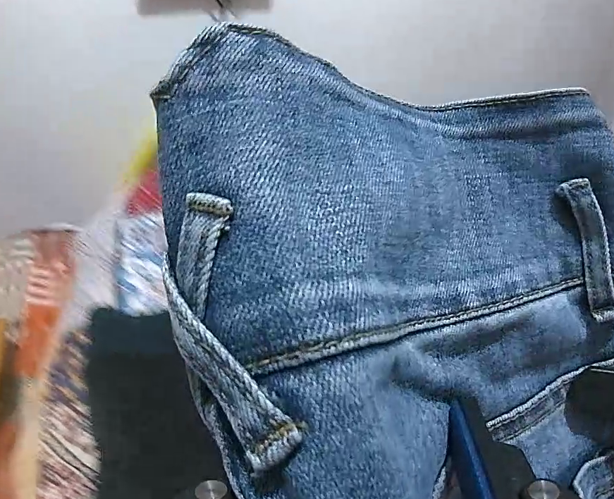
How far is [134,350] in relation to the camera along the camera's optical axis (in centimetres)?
46.7

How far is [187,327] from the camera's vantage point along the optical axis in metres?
0.085

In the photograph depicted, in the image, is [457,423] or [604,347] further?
[604,347]

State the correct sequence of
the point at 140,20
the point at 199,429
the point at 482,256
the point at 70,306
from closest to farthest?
the point at 482,256 < the point at 199,429 < the point at 70,306 < the point at 140,20

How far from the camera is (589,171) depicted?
131 millimetres

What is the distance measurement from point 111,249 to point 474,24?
5.043 ft

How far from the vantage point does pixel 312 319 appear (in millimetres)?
84

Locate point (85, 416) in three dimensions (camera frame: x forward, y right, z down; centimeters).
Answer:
(43.5, -26.8, 18.3)

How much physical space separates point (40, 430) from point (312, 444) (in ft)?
1.566

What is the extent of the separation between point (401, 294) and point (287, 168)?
40 millimetres

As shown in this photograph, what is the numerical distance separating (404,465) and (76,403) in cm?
48.8

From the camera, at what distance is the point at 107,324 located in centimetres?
48.9

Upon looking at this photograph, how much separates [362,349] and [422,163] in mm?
64

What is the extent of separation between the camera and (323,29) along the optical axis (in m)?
1.346

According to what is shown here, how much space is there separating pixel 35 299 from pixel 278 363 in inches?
32.30

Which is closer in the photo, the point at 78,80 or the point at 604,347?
the point at 604,347

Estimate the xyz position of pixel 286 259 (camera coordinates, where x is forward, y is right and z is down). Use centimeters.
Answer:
(8.6, -0.4, 0.2)

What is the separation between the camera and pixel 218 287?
8.5cm

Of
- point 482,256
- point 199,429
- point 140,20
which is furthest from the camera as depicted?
point 140,20

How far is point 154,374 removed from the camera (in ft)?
1.454

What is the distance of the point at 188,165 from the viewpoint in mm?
90

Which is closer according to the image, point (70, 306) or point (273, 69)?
point (273, 69)

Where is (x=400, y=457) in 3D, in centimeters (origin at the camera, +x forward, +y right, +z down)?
(8.2, 1.9, 4.4)
